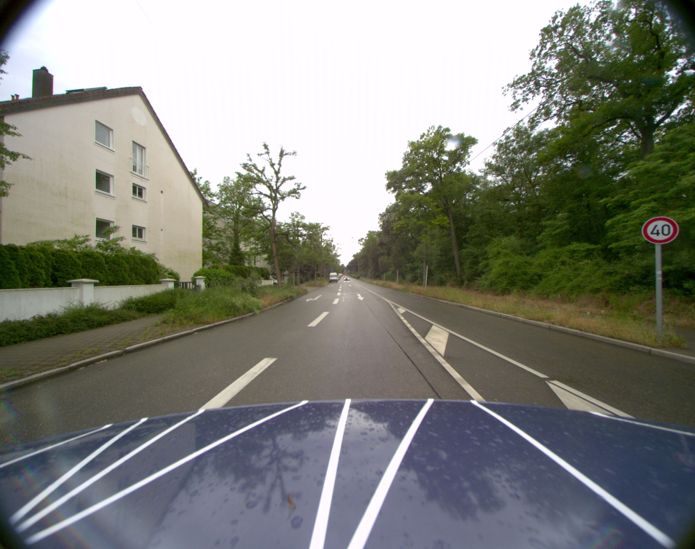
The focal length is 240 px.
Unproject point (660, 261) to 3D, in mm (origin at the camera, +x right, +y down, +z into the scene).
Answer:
(11853, -611, 9277)

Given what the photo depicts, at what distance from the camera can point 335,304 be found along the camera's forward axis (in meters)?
14.0

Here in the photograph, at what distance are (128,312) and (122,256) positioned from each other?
2.73 meters

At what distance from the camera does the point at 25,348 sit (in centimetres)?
576

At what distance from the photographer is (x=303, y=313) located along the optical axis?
11.0m

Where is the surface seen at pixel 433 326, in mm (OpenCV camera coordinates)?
(2804, 1620, 8099)

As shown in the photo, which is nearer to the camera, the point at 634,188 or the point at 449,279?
the point at 634,188

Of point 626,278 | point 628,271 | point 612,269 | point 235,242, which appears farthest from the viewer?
point 235,242

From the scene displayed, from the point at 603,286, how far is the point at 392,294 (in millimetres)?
12763

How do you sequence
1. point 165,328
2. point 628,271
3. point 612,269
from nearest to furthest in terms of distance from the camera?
point 165,328
point 628,271
point 612,269

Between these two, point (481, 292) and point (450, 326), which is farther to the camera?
point (481, 292)

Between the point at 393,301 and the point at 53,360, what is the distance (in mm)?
13472

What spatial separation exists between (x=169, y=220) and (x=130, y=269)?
9.67 meters

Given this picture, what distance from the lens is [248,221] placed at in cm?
2630

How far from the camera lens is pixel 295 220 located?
17900 mm

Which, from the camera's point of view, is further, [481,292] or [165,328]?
[481,292]

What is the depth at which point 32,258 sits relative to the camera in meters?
7.05

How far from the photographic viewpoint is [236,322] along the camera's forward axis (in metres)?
8.90

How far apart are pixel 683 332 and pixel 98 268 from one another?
64.6ft

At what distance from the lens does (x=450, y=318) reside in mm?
9466

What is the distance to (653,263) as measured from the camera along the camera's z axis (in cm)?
938

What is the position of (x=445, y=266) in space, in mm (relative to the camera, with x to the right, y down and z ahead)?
(13786, -1506, 34774)

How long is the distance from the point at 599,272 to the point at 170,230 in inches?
1048
